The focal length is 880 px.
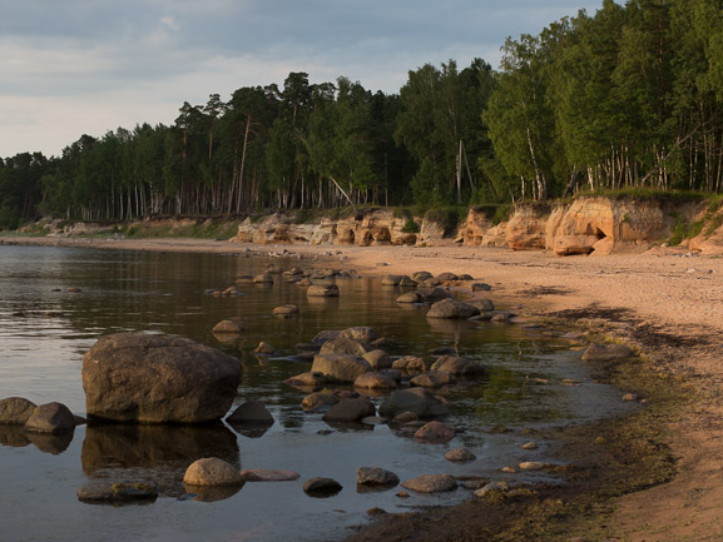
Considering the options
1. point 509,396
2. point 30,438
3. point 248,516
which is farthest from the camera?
point 509,396

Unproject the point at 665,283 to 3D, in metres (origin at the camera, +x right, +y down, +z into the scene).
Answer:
(10.93, 0.48, 32.68)

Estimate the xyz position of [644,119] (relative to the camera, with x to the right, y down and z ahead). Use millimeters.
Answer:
(18123, -9695, 58700)

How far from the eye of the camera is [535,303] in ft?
110

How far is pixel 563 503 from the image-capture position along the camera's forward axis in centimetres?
984

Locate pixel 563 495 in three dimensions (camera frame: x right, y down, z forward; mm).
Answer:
(2308, 2578, 10212)

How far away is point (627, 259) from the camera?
4690 cm

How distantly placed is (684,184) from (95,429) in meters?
53.3

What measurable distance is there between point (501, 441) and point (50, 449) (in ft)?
21.7

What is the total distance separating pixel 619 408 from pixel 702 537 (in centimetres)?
688

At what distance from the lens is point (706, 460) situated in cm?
1111

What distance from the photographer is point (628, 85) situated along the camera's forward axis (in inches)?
2255

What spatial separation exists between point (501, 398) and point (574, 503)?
639 centimetres

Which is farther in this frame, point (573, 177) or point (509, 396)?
point (573, 177)

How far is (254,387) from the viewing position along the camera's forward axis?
57.4 ft

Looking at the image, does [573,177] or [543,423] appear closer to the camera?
[543,423]

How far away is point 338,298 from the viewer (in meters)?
37.2

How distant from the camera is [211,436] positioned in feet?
44.7

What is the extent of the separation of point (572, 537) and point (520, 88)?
65.3 metres

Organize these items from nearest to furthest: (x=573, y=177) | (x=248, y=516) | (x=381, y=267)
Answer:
(x=248, y=516) → (x=381, y=267) → (x=573, y=177)

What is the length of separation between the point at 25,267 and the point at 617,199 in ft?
141

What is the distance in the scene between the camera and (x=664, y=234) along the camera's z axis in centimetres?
5244

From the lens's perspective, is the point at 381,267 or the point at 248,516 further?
the point at 381,267
